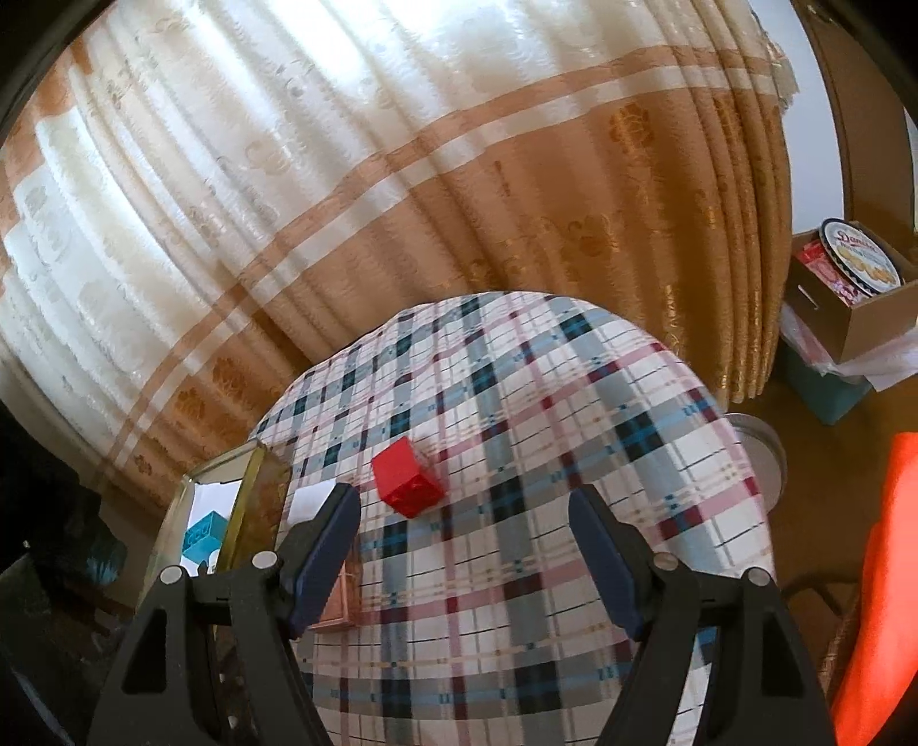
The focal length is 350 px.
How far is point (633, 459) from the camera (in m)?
0.164
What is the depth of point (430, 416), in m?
0.281
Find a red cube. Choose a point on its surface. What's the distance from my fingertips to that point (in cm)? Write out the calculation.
Where the fingertips would meet: at (465, 492), depth ≈ 12.9 cm
Red cube: at (407, 476), depth ≈ 20.8 cm
Forward = object depth - fingertip depth = 20.8 - 12.9 = 7.9 cm
Right of the fingertips ≈ -3.4 cm
Down from the fingertips ≈ 1.2 cm
Straight-line distance = sqrt(forward^2 + right^2 + down^2) = sqrt(7.9^2 + (-3.4)^2 + 1.2^2) = 8.7 cm
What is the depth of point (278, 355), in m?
0.515
